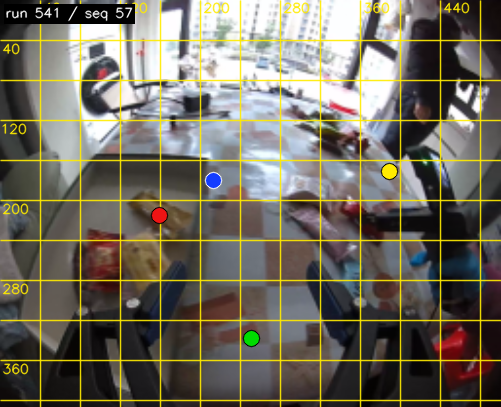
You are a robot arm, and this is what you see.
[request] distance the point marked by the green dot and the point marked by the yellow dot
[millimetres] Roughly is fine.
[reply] 509 millimetres.
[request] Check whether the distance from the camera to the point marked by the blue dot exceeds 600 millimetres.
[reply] No.
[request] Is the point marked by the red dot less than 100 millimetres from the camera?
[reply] No.
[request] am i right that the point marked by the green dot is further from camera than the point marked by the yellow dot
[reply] No.
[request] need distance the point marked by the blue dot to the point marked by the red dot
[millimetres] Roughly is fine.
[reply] 108 millimetres.
